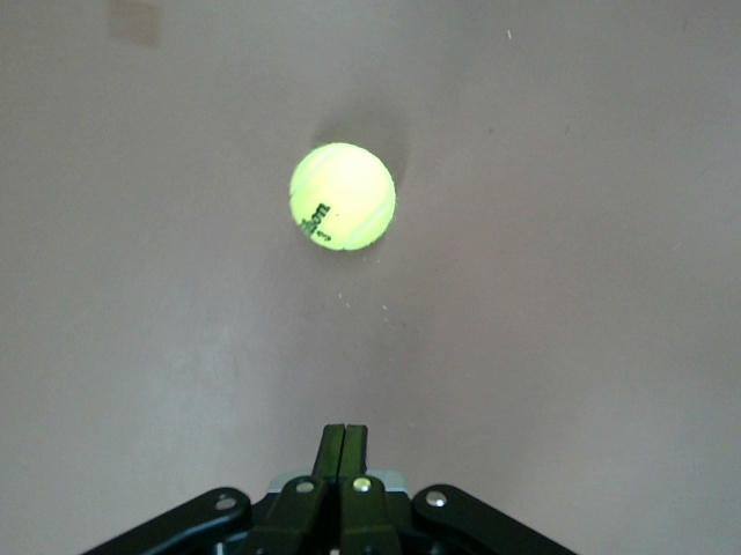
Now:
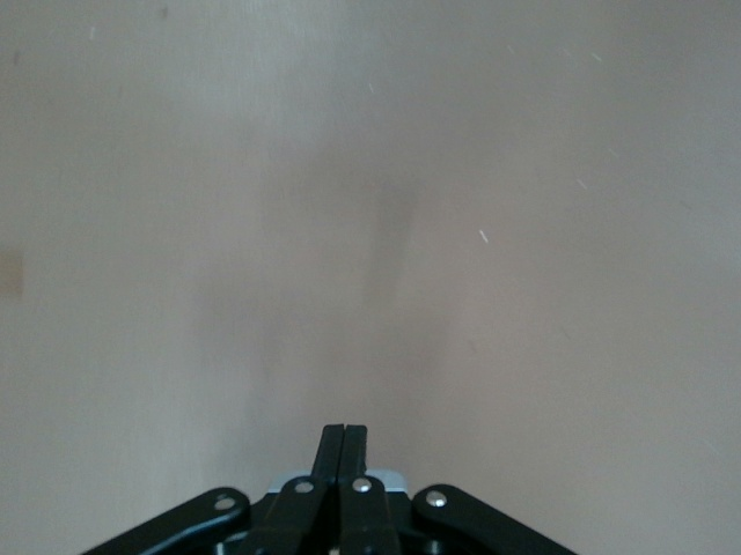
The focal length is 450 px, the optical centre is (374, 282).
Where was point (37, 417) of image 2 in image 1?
[167, 146]
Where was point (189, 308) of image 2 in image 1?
[280, 70]
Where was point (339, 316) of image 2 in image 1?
[392, 91]
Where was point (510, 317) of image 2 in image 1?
[524, 110]
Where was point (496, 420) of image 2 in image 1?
[504, 197]
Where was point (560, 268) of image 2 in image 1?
[570, 72]
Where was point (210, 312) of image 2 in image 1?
[295, 76]
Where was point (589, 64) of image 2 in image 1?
out of view
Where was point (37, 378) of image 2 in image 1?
[169, 114]
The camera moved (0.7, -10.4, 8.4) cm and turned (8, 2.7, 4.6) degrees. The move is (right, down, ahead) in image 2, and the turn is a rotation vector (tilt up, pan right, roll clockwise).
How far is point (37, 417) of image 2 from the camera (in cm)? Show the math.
Same point in image 1: (167, 146)
Lens distortion: small
Without the rotation = (167, 146) rotated by (-8, -2.7, -4.6) degrees = (140, 227)
Disparity in y = 227 - 417 = -190 px
Pixels from centre = 227 - 282 = -55 px
Depth = (focal length · move down - pixels from centre · move ahead) / disparity = (450 · (-10.4) - (-55) · 8.4) / (-190) = (-4680 - (-462)) / (-190) = -4218 / (-190) = 22.2 cm
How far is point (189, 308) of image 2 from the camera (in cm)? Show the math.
Same point in image 1: (280, 70)
Lens distortion: small
Without the rotation = (280, 70) rotated by (-8, -2.7, -4.6) degrees = (250, 149)
Disparity in y = 149 - 308 = -159 px
Pixels from centre = 149 - 282 = -133 px
Depth = (focal length · move down - pixels from centre · move ahead) / disparity = (450 · (-10.4) - (-133) · 8.4) / (-159) = (-4680 - (-1117.2)) / (-159) = -3562.8 / (-159) = 22.4 cm
